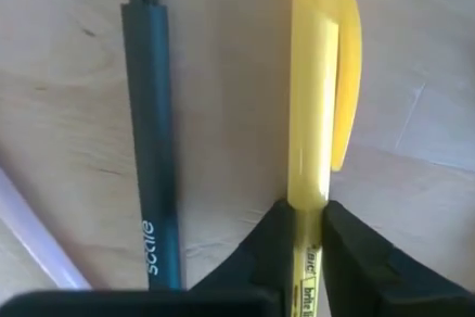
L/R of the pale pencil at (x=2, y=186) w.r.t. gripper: left
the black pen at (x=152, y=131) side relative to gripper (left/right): left
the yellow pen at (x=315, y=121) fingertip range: 0.035 m
